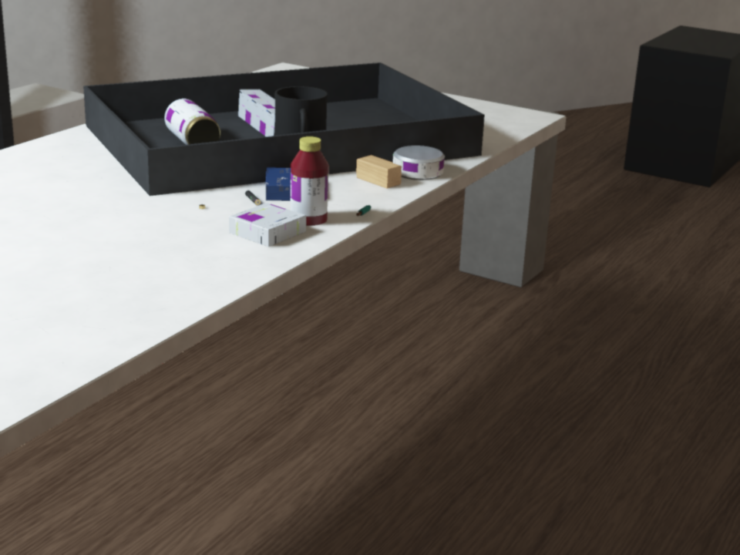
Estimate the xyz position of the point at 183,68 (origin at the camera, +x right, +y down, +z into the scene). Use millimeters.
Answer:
(-766, -855, 4760)

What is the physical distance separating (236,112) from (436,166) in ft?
1.64

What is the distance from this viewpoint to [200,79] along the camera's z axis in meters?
2.18

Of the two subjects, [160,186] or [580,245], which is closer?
[160,186]

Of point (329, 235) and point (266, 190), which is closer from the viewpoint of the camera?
point (329, 235)

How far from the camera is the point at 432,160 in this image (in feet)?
6.24

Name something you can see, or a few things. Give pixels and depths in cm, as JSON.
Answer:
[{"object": "block", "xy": [378, 172], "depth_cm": 186.7}]

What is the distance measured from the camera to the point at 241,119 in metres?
2.18

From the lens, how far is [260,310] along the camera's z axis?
3.57 meters

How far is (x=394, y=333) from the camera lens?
3.46 m

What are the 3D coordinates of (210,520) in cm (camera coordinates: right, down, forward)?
(-35.3, 53.9, 257.6)

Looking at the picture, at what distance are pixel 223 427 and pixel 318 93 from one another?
1194mm

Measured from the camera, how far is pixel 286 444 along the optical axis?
9.433 ft

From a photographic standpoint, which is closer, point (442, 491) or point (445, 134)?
point (445, 134)

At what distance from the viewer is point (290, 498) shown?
2665 millimetres

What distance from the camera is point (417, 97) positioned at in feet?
7.26

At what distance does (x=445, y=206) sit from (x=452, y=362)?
4.229 feet

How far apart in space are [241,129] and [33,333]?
2.796ft
